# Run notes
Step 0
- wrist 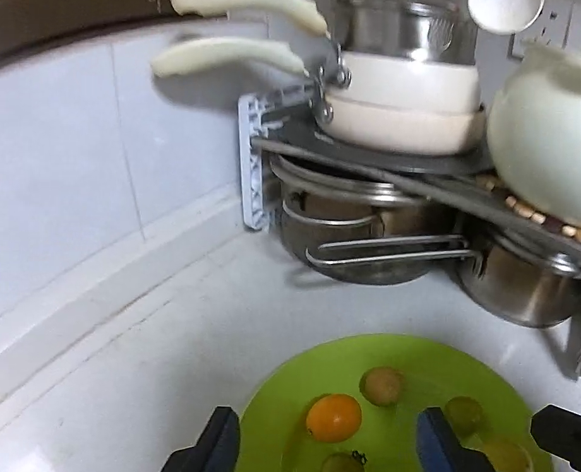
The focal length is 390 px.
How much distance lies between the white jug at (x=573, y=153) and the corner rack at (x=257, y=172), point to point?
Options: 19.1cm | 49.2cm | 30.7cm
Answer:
30.7cm
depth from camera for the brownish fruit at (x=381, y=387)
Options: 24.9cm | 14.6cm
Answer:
24.9cm
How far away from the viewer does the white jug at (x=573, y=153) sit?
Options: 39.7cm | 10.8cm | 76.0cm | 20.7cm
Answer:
20.7cm
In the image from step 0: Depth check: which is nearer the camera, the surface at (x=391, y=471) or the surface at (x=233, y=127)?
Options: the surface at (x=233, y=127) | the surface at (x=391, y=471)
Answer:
the surface at (x=391, y=471)
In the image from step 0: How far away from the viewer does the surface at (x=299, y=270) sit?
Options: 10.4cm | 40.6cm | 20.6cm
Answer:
40.6cm
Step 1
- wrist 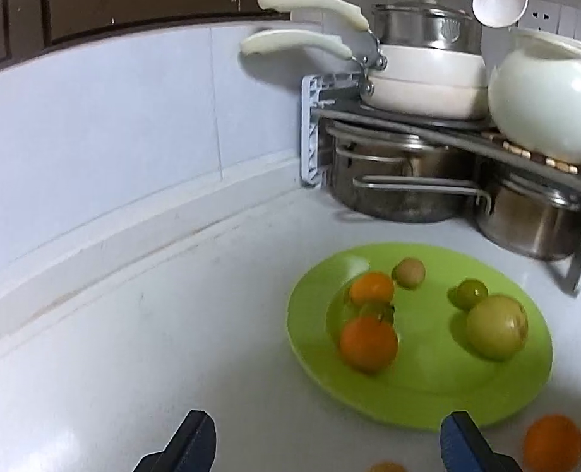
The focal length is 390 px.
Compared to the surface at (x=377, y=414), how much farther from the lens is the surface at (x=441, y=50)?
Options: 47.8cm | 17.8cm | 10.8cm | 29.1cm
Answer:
17.8cm
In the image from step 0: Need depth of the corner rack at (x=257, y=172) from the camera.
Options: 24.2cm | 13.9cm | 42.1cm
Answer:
42.1cm
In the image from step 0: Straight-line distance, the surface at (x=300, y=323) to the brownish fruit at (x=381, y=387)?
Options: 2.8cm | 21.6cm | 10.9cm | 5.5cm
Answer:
10.9cm
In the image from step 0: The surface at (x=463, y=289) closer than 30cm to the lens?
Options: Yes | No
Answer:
No
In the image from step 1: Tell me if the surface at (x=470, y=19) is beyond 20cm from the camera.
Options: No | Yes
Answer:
Yes
